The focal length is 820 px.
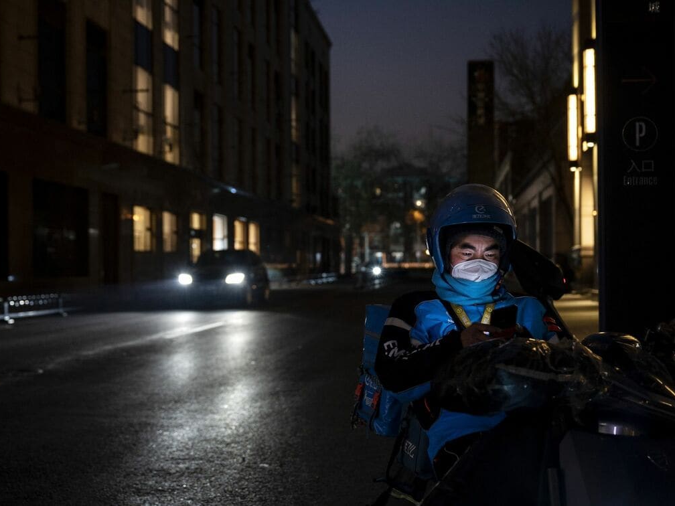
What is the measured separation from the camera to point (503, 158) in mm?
77784

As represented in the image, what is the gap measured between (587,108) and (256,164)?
3281 cm

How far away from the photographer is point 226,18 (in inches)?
1820

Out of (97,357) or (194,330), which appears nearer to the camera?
(97,357)

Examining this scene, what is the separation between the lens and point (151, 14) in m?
36.5

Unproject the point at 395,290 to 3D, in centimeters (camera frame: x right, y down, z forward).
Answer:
(256, 167, 3612)

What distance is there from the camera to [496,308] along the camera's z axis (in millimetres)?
2679

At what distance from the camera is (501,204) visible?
269cm

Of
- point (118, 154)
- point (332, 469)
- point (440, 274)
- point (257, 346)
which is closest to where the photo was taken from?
point (440, 274)

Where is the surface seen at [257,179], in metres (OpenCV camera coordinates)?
(-5.27, -4.83, 53.70)

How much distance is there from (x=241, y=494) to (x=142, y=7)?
3419 cm

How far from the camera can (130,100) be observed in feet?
110

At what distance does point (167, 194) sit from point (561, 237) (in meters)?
18.2

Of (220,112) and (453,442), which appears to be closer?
(453,442)

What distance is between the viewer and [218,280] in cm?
2420

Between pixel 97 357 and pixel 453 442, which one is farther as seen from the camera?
pixel 97 357

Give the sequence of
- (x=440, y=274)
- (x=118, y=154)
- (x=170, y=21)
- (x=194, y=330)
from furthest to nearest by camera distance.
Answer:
(x=170, y=21) → (x=118, y=154) → (x=194, y=330) → (x=440, y=274)

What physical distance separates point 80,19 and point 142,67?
5742 millimetres

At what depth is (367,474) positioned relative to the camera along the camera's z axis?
17.2ft

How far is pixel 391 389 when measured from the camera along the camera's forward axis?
243 cm

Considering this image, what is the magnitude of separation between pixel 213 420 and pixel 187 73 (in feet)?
117

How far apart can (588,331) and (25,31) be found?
833 inches

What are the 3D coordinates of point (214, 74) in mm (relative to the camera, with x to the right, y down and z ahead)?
(-6780, -9845, 44935)
